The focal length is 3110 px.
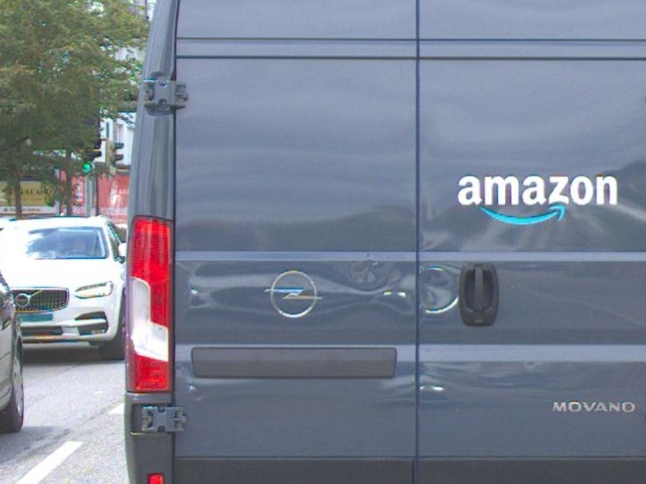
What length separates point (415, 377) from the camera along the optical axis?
10.4 meters

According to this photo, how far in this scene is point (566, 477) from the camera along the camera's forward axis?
10.4 m

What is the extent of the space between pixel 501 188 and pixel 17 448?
1007 cm

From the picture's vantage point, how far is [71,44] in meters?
64.0

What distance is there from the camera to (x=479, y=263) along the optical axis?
10452mm

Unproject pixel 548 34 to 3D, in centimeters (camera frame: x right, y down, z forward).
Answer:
(76, -69, 1044)

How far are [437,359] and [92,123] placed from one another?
5592cm

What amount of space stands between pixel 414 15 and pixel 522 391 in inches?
51.5

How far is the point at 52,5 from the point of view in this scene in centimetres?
6462

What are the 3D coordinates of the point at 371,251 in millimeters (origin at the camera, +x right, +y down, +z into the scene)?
(162, 34, 10479)

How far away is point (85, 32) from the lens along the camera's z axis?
6471 centimetres

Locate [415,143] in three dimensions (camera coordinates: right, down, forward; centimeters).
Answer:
(31, -33, 1041)

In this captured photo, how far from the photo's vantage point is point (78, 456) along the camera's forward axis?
753 inches

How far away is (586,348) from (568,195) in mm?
514

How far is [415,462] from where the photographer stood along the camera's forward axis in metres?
10.4

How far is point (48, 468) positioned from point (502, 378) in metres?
8.37

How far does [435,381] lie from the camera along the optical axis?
1044 centimetres

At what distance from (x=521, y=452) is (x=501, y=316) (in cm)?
46
